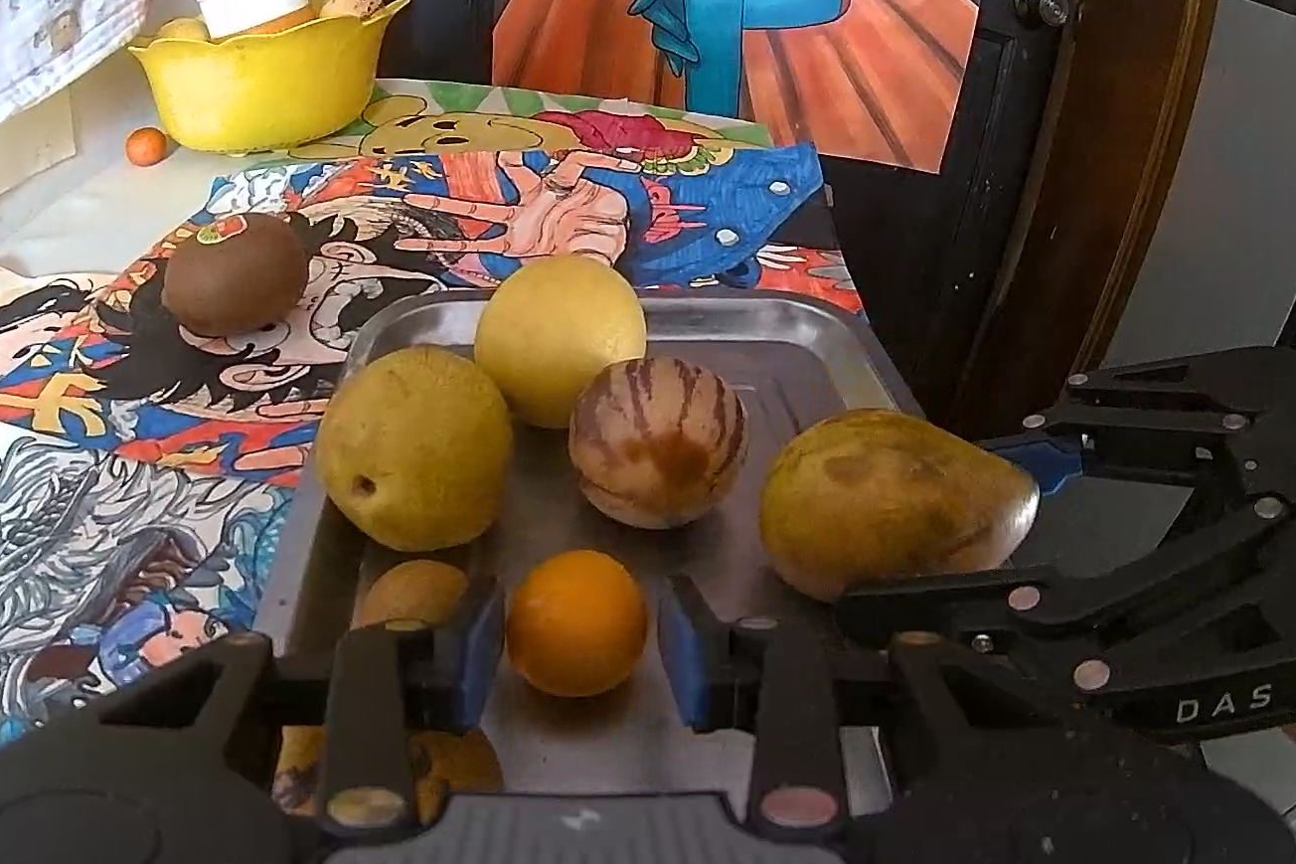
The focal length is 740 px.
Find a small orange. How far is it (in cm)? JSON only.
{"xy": [578, 615], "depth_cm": 15.6}
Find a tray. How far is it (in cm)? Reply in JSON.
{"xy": [800, 359], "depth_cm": 29.4}
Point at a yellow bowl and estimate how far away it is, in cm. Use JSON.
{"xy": [242, 94], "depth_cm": 43.3}
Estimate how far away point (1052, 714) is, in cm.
6.9
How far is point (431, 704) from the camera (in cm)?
10.3
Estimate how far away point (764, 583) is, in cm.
20.4
